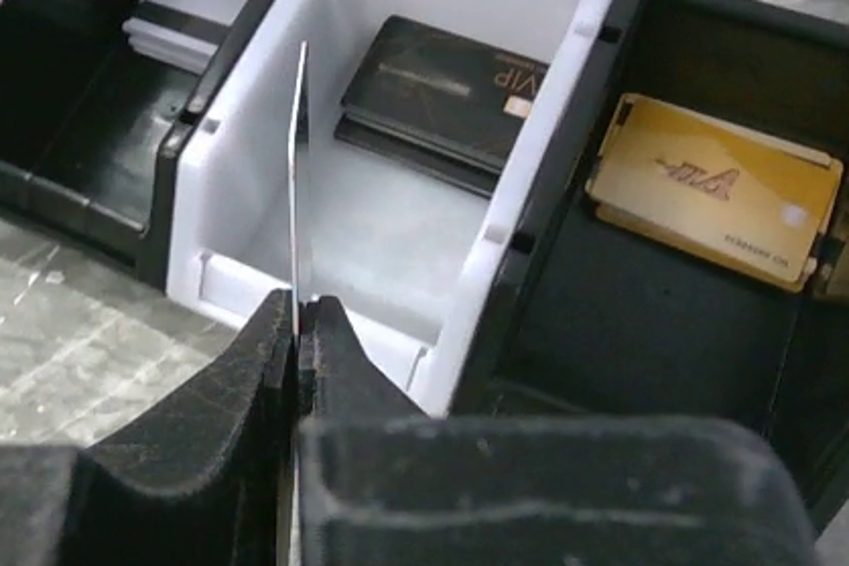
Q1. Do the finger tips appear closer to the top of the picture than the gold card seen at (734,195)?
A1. No.

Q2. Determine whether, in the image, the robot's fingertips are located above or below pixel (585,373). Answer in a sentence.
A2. The robot's fingertips appear above pixel (585,373) in the image.

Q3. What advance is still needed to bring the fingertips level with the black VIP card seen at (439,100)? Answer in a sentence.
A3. The gripper's remaining advance to be level with the black VIP card seen at (439,100) is 7.3 in.

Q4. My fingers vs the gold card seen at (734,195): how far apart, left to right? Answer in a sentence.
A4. The off-center distance of the gold card seen at (734,195) from the gripper centerline is 6.5 in right.

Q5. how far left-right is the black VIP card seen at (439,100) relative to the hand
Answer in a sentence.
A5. Lining my fingers up with the black VIP card seen at (439,100) takes a sideways move of 1.9 in right.

